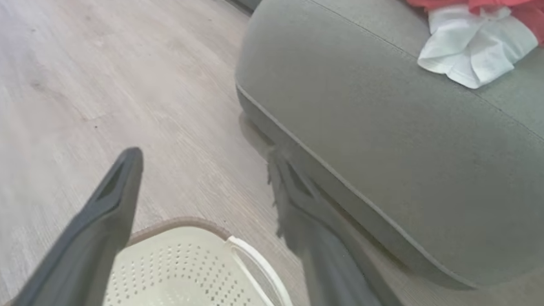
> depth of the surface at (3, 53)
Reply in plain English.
The camera is 67.0 cm from the surface at (3, 53).
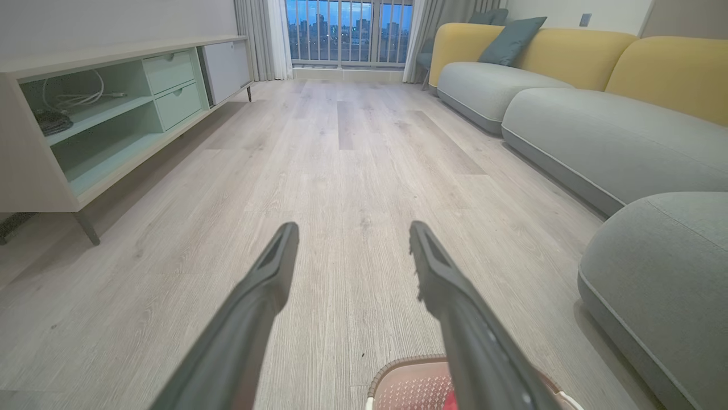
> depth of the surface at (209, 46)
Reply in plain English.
The camera is 154.0 cm from the surface at (209, 46).
